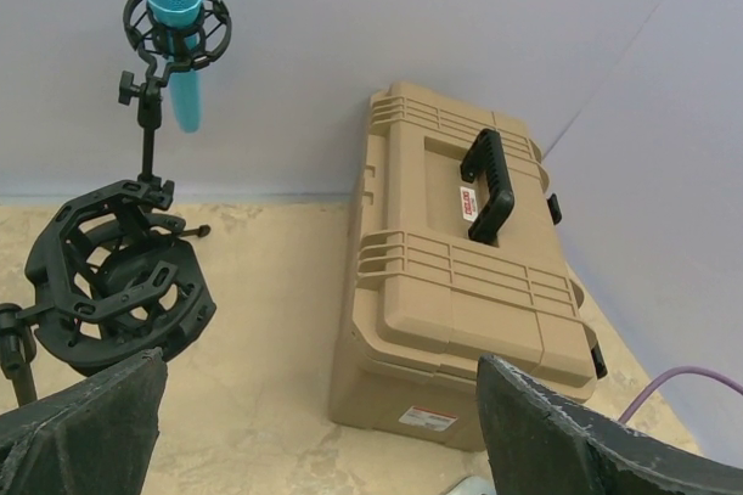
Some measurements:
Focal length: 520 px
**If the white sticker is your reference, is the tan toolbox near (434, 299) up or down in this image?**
up

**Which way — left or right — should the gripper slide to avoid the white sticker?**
left

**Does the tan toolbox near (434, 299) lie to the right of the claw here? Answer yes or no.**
yes

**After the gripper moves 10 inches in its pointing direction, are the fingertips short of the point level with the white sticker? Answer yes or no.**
no

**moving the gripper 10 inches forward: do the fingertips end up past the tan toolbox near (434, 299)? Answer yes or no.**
yes

